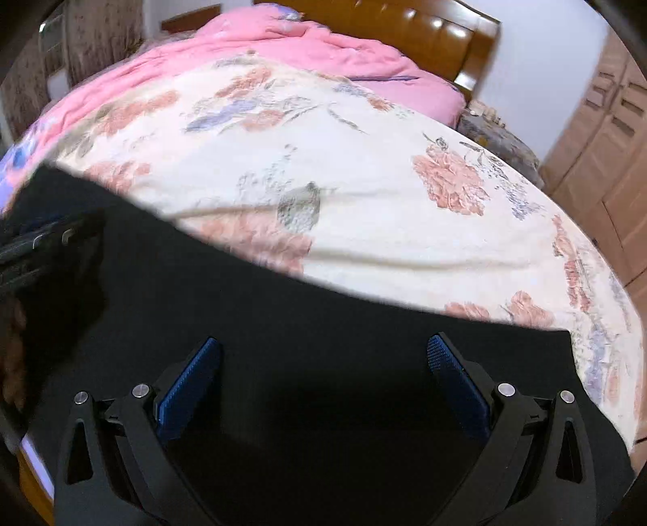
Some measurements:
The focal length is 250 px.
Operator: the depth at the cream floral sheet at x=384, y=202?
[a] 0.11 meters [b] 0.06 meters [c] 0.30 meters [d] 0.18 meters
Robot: d
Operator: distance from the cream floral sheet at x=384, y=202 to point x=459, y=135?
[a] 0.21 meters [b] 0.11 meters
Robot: a
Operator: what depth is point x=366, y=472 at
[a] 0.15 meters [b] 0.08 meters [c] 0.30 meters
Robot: b
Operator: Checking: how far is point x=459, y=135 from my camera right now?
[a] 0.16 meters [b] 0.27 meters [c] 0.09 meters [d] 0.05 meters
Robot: b
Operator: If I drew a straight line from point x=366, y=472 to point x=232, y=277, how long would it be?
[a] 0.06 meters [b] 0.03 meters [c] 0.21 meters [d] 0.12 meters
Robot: d
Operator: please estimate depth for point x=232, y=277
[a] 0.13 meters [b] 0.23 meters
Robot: a
